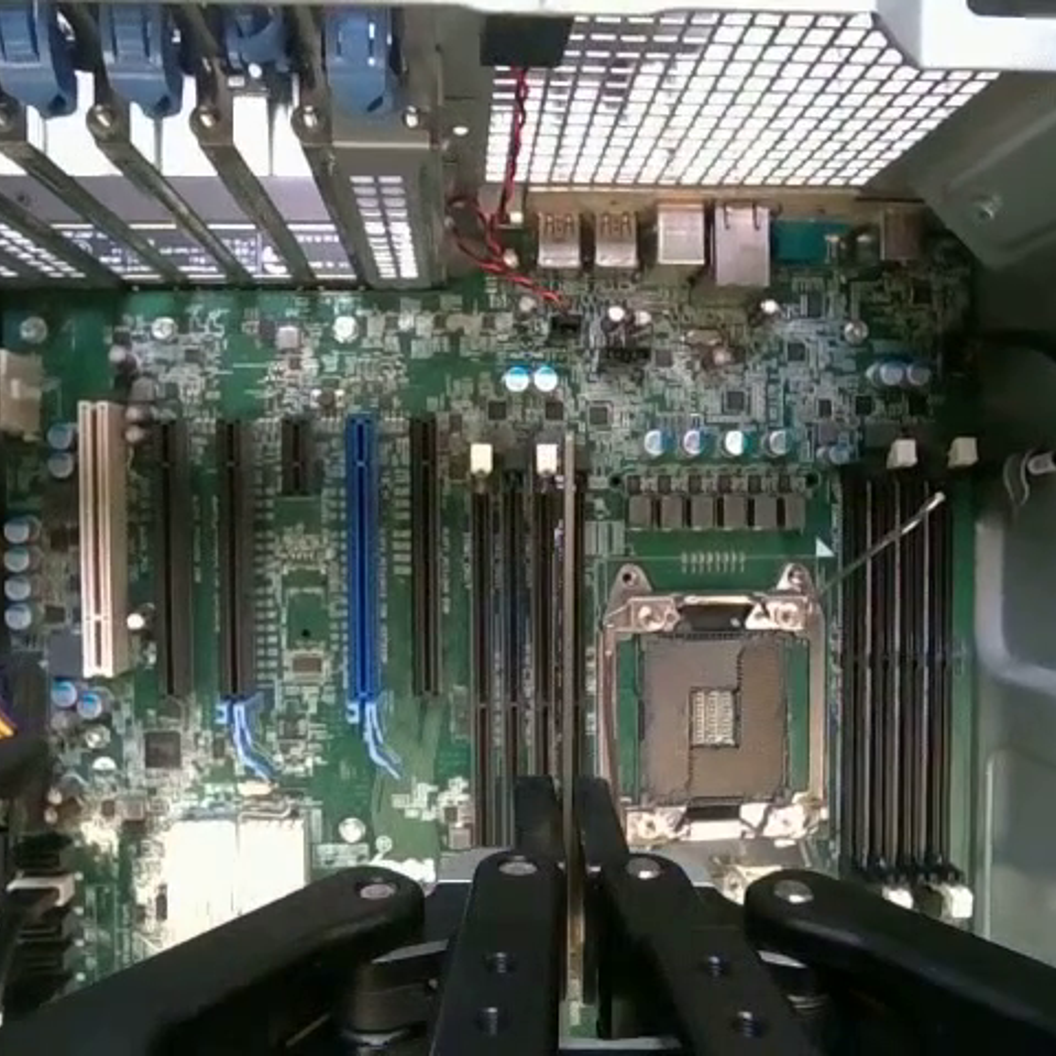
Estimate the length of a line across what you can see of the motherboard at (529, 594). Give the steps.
True span ≈ 32.1 cm
Edge pixels: (11, 642), (969, 554)
Span in the image = √((969 − 11)² + (642 − 554)²) = 962 px
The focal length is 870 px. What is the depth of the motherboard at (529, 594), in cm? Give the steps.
Depth = focal length × true span / span in the image = 870 × 32.1 / 962 = 29.0 cm
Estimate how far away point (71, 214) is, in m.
0.213
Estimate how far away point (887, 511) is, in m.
0.290
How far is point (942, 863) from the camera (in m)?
0.293
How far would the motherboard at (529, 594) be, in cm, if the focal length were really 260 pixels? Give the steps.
Depth = focal length × true span / span in the image = 260 × 32.1 / 962 = 8.7 cm
